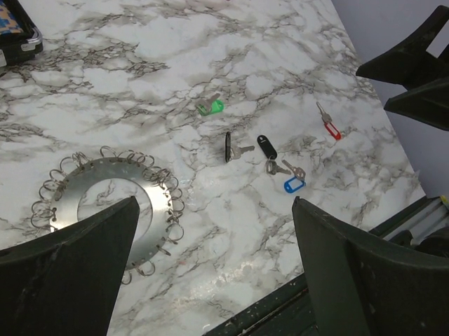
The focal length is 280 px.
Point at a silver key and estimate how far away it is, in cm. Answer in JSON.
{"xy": [298, 171], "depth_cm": 49.3}
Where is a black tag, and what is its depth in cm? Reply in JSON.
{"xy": [264, 143], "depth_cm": 47.3}
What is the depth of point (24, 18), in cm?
31.7
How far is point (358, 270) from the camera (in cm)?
7.8
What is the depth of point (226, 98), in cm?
47.0
